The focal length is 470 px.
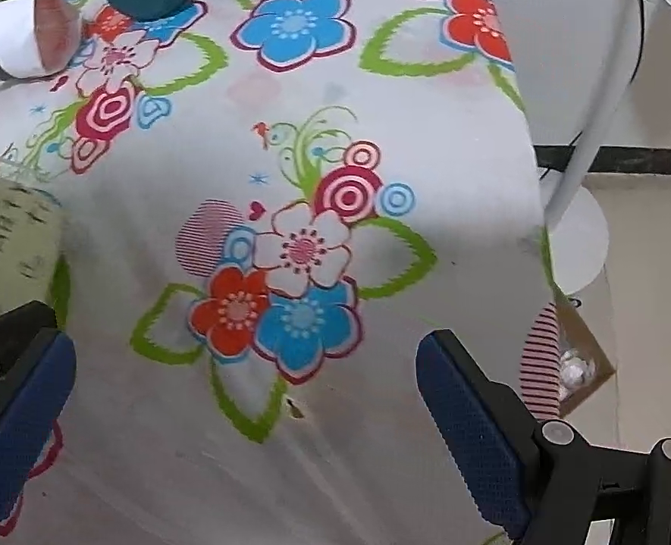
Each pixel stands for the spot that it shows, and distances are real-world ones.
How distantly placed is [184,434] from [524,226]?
159mm

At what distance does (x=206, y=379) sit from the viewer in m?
0.176

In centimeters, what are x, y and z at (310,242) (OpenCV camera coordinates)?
(-1.1, -1.3, 19.6)

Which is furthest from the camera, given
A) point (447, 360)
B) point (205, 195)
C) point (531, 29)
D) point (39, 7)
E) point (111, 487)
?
point (531, 29)

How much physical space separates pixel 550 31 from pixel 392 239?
699mm

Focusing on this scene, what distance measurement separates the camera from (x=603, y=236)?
91.7 centimetres

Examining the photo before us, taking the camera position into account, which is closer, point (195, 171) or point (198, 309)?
point (198, 309)

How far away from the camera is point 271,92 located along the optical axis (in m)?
0.239

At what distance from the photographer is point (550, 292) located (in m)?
0.173

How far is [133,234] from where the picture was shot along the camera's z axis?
0.210 m

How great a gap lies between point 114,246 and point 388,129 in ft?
0.478

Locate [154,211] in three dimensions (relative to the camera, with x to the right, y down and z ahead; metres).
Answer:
(-0.088, -0.029, 0.215)

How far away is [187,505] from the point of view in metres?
0.154

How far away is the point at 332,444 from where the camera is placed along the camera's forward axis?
16.0 cm

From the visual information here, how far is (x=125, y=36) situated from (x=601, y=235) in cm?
98.5

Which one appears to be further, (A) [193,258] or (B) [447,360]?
(A) [193,258]

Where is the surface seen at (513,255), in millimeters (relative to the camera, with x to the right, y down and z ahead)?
(73, -5, 181)

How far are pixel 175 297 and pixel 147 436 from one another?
0.061m

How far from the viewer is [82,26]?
31.4 cm

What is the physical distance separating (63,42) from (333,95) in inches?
8.74

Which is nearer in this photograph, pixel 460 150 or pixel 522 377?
pixel 522 377

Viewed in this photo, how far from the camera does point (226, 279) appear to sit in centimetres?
19.4

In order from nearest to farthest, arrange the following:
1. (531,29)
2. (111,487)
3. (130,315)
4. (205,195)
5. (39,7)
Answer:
(111,487), (130,315), (205,195), (39,7), (531,29)
